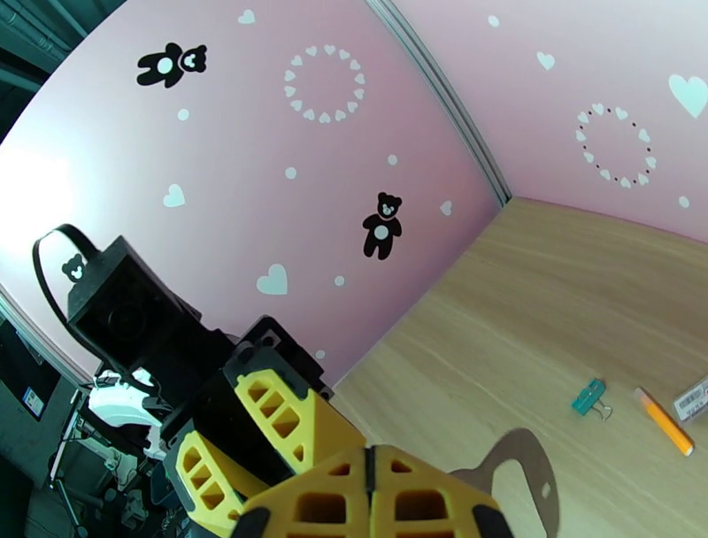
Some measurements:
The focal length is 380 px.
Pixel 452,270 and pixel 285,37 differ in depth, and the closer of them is pixel 285,37.
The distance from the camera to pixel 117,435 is 36.7 centimeters.
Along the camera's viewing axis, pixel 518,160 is 80.5 centimeters out.
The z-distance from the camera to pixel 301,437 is 11.5 centimeters.
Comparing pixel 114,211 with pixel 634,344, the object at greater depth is pixel 114,211.
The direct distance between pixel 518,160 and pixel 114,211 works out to 89.7 centimeters.
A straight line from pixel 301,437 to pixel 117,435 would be 42.5 centimeters long.
